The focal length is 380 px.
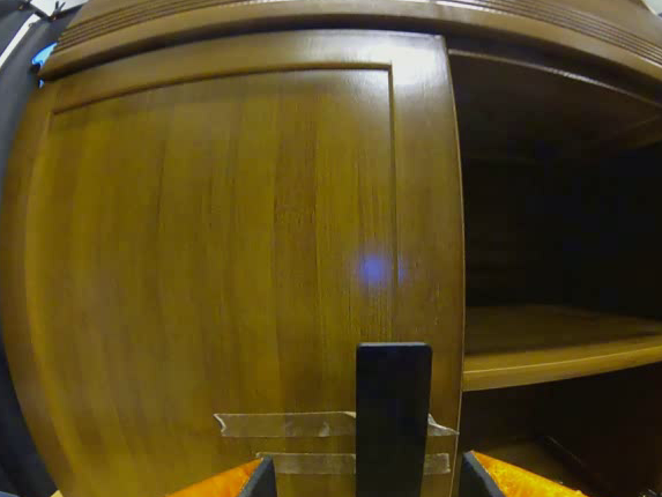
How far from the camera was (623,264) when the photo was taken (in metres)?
0.312

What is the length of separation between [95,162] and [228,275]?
0.366ft

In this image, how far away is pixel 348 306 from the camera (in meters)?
0.168

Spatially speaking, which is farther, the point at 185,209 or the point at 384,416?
the point at 185,209

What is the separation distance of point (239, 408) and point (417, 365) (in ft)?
0.302

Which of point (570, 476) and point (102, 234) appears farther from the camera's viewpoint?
point (570, 476)

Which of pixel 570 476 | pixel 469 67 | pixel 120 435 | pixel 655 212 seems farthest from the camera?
pixel 570 476

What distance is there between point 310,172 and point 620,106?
0.831 ft

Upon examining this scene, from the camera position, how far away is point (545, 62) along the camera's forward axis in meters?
0.181

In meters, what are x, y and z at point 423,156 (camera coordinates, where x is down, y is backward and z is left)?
(-0.053, -0.174, -0.044)

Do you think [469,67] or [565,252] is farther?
[565,252]

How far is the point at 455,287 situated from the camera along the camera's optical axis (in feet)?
0.552

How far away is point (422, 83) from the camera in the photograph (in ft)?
0.578

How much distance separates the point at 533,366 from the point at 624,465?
31.3 cm

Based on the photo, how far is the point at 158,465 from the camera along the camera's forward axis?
0.160 metres

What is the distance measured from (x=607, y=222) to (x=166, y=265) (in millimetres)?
437

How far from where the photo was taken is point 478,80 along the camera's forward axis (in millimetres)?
222

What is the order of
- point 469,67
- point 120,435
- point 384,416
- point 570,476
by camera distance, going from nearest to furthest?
point 384,416 → point 120,435 → point 469,67 → point 570,476

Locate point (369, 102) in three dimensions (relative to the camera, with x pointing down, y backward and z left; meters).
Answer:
(-0.086, -0.177, -0.017)

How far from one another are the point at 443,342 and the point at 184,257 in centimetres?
13.4

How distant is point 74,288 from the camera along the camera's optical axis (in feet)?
0.554

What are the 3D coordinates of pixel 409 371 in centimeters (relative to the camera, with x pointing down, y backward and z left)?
(5.7, -14.1, -3.2)

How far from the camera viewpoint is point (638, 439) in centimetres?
24.0
